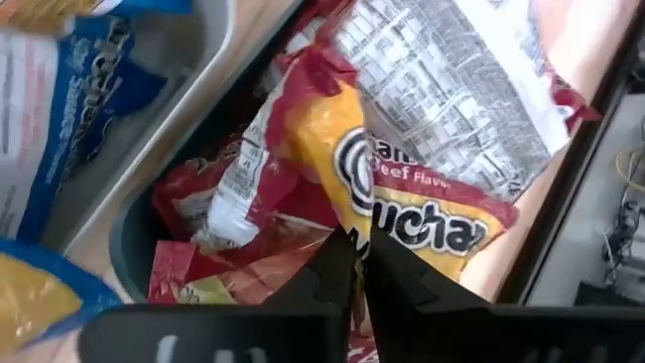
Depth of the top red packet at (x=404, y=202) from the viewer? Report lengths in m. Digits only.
0.102
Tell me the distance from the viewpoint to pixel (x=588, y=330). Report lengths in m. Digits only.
0.035
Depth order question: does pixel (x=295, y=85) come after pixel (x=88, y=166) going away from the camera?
Nope.
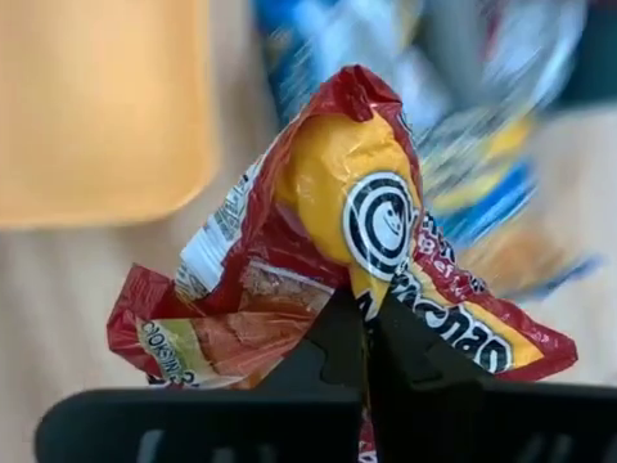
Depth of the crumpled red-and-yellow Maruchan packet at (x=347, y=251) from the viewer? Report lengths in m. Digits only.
0.095
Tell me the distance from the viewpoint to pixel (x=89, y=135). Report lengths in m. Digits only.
0.235
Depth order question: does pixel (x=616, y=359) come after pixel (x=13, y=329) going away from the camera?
Yep.
